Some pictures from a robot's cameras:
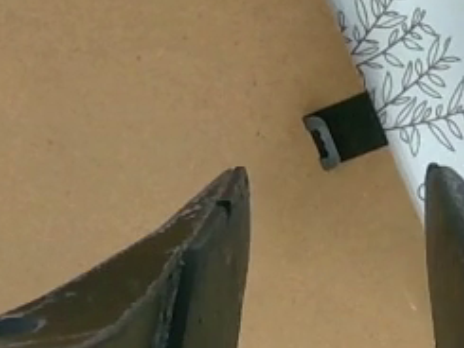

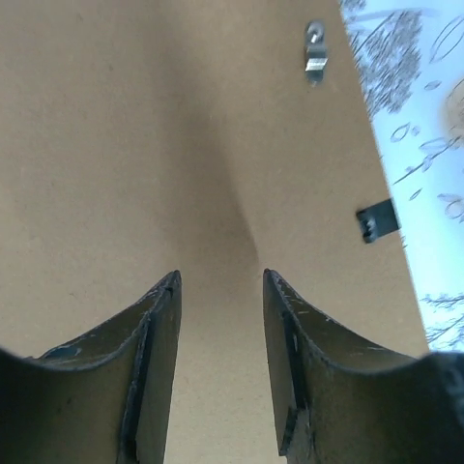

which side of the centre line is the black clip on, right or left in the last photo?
right
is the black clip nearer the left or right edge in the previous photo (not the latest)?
right
